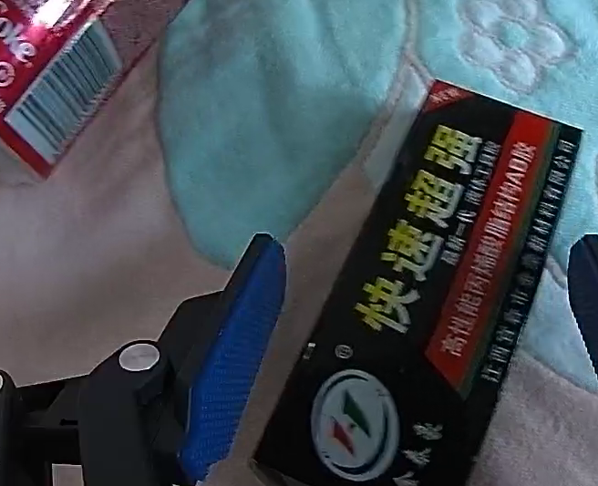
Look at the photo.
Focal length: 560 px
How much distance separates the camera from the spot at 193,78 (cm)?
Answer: approximately 17.2 centimeters
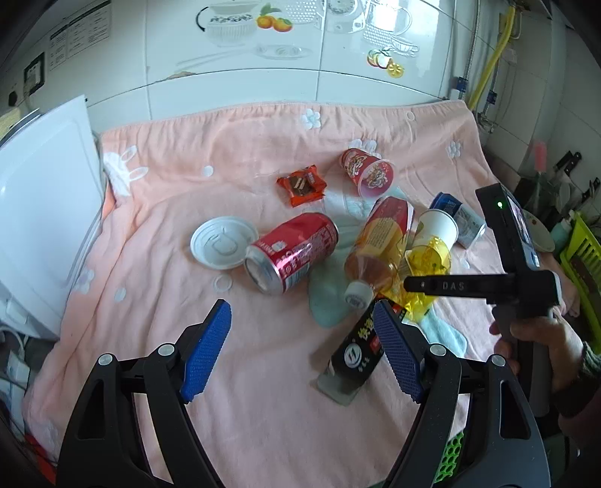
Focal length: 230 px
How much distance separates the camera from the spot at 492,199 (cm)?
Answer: approximately 14.4 centimeters
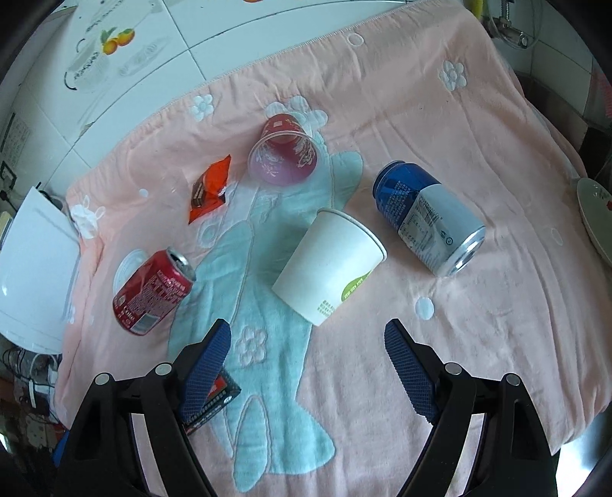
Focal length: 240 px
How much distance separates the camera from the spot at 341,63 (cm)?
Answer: approximately 23.4 centimeters
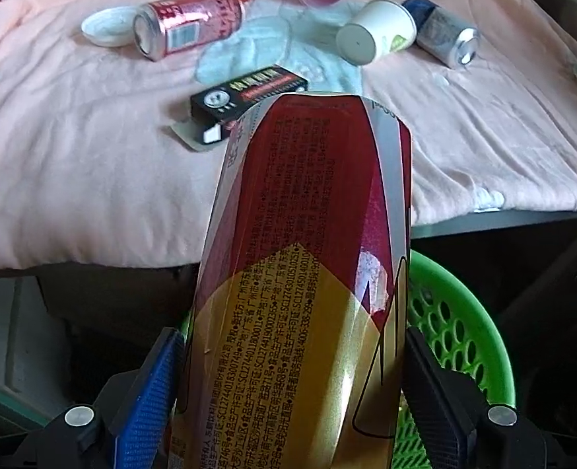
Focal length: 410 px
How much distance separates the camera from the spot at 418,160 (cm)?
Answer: approximately 32.9 centimeters
